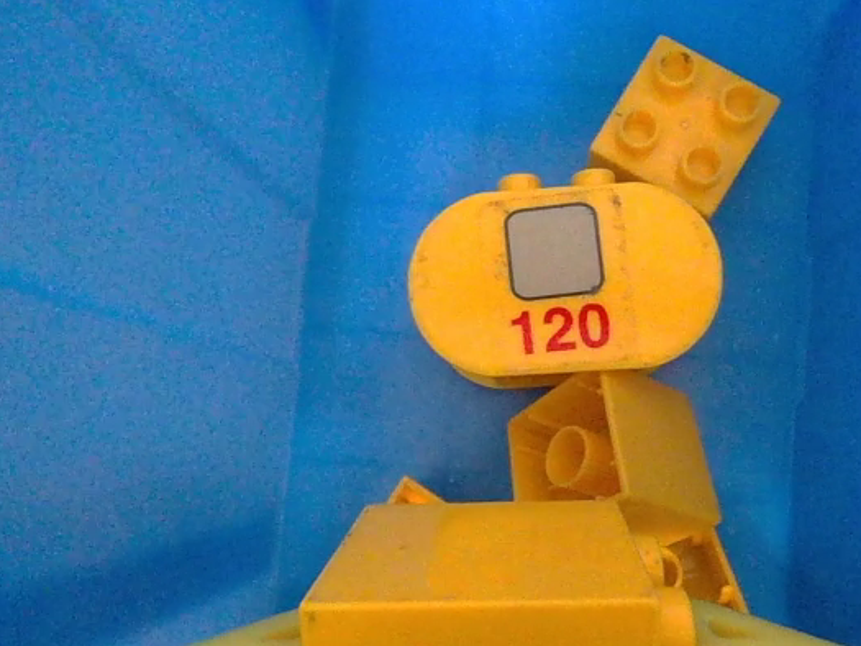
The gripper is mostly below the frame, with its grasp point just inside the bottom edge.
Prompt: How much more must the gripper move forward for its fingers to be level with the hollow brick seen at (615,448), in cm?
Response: 3.7

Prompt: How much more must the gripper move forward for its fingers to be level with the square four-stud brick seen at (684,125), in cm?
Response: 8.7

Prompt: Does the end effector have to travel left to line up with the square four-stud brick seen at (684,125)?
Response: No

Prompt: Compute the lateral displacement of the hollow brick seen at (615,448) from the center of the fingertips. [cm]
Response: 2.1 right

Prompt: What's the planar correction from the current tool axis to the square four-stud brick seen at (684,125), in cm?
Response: 4.1 right, 6.3 up

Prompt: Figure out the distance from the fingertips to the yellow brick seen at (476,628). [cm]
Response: 2.7

